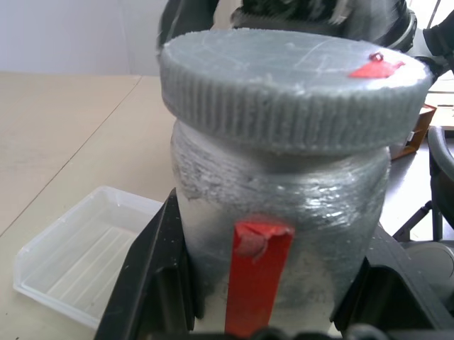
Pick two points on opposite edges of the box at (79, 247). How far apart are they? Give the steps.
Physical size ≈ 11.9 cm
Edges: (48, 307), (111, 188)
Apparent size = √((111 − 48)² + (307 − 188)²) = 135 px
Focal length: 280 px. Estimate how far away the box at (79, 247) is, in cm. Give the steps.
Distance = focal length × physical size / apparent size = 280 × 11.9 / 135 = 24.7 cm
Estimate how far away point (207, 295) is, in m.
0.07
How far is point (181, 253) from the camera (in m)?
0.06
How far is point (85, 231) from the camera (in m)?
0.27
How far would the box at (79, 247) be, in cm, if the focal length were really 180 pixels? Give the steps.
Distance = focal length × physical size / apparent size = 180 × 11.9 / 135 = 15.9 cm
